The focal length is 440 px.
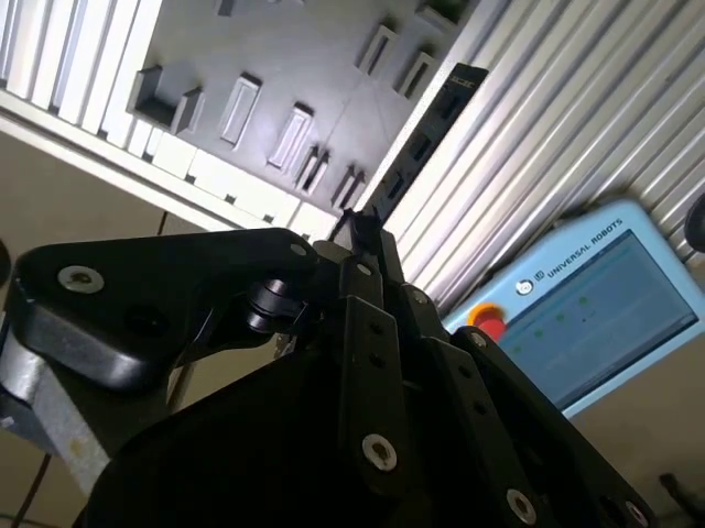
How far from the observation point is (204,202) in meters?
0.407

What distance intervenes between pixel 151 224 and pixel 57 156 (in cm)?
9.5

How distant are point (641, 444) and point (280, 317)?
7.714 ft

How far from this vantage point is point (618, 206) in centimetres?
38.6

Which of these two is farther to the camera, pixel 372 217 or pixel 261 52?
pixel 261 52

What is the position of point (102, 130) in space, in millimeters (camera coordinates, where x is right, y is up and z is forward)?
(-214, 115, 373)

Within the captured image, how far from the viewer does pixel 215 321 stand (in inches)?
3.72

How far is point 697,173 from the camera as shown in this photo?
40.8cm

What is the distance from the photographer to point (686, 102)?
0.375 metres

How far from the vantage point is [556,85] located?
36.4 centimetres

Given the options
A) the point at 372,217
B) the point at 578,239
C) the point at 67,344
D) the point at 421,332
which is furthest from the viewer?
the point at 578,239

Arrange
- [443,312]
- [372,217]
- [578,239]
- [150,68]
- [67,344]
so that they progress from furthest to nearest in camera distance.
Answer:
[443,312] > [578,239] > [150,68] > [372,217] > [67,344]

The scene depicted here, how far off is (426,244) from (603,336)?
21.7 centimetres

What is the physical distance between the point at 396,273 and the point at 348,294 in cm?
3.7

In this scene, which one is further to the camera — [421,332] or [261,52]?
[261,52]

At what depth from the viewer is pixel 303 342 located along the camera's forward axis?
0.107 m

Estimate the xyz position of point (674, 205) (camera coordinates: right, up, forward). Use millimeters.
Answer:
(319, 57, 425)

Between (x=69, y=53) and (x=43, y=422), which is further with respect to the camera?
(x=69, y=53)

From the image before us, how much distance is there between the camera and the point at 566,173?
15.85 inches

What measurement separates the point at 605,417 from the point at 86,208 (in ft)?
6.697

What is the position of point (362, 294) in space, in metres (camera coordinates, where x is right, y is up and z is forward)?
(0.003, -0.008, 0.107)

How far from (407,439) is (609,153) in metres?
0.419

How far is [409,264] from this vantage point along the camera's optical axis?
0.447 m
